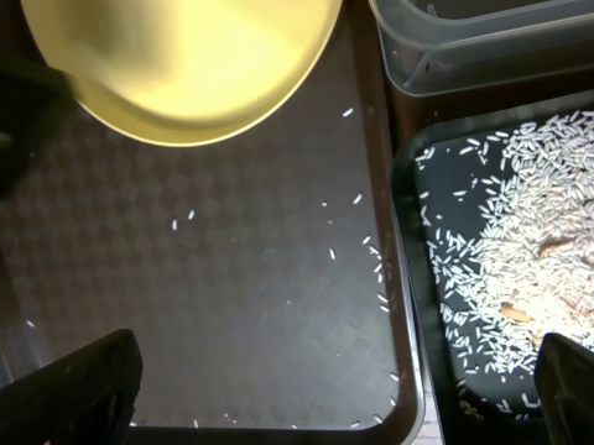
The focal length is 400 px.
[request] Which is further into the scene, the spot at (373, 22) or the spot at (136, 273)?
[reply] the spot at (136, 273)
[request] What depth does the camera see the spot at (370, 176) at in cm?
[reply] 21.6cm
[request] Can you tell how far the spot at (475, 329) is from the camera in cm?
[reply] 21.7cm
